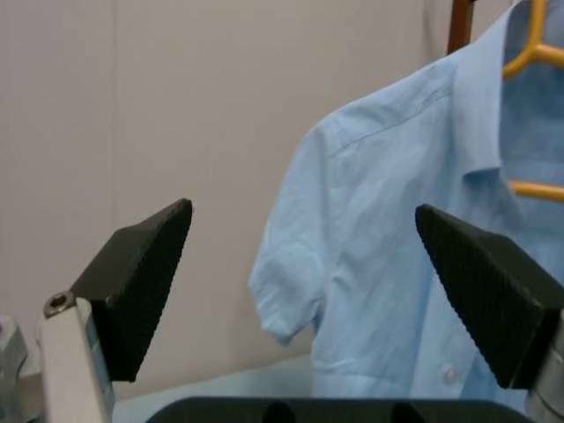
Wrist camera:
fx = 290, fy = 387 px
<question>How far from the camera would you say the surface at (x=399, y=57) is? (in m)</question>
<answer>0.789</answer>
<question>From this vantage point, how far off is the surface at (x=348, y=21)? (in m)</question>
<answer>0.705</answer>
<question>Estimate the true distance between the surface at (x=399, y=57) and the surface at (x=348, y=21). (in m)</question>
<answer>0.186</answer>
